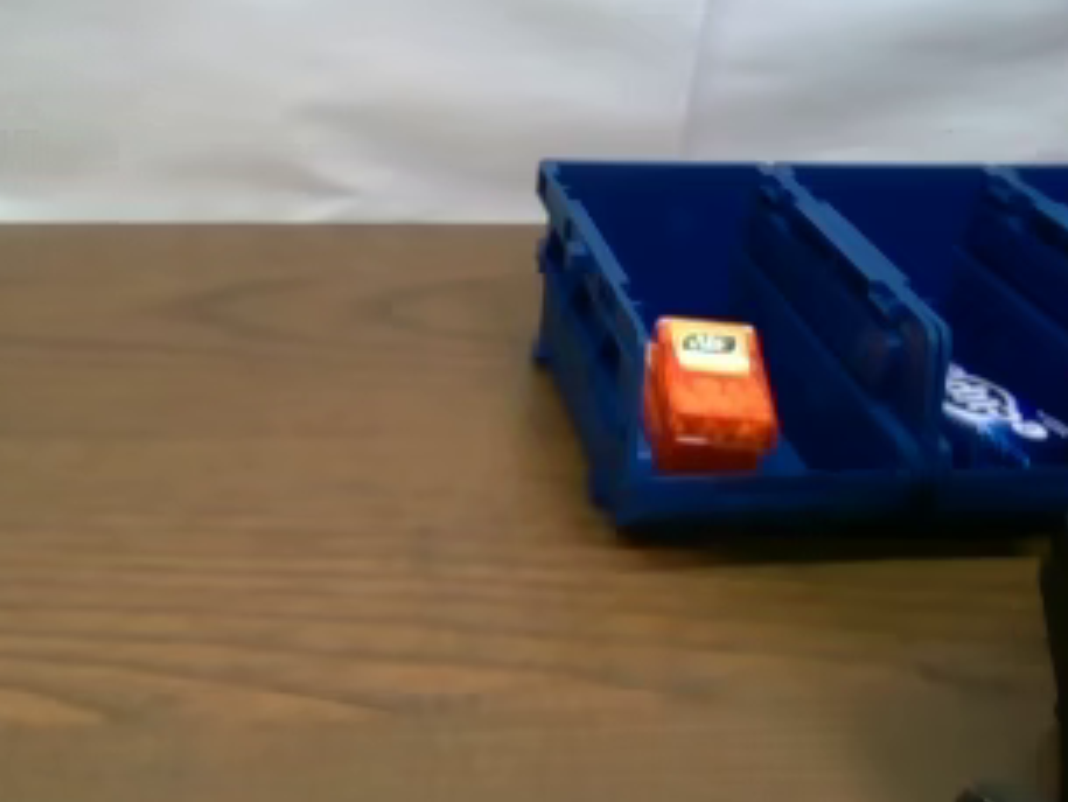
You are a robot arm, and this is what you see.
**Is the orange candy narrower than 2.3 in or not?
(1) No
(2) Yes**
2

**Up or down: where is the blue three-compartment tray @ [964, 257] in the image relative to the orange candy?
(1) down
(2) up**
2

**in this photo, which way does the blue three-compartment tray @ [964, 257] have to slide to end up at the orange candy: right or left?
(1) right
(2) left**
2

